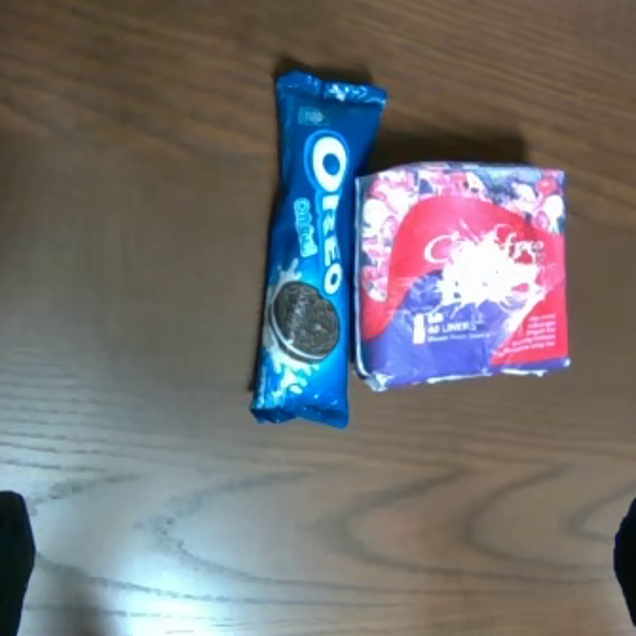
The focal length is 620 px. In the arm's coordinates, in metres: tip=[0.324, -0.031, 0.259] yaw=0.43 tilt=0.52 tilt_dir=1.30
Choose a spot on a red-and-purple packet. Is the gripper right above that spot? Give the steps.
Red-and-purple packet: at (460, 223)
Spot straight below the gripper: (153, 340)
Offset right in the image ≈ 0.157 m
Offset up in the image ≈ 0.067 m
Image right, in the arm's axes = (cos(yaw), sin(yaw)) = (cos(0.43), sin(0.43)) = (0.909, 0.417)
Image up, in the arm's axes = (-sin(yaw), cos(yaw)) = (-0.417, 0.909)
Move = offset right × image right + offset up × image up = 0.157 × (0.909, 0.417) + 0.067 × (-0.417, 0.909) = (0.115, 0.126) m
New position = tip + move = (0.324, -0.031) + (0.115, 0.126) = (0.439, 0.095) m
Distance to move = √(0.115² + 0.126²) = 0.171 m
Lined up (within 0.02 m)? 0.171 ≥ 0.02, so no
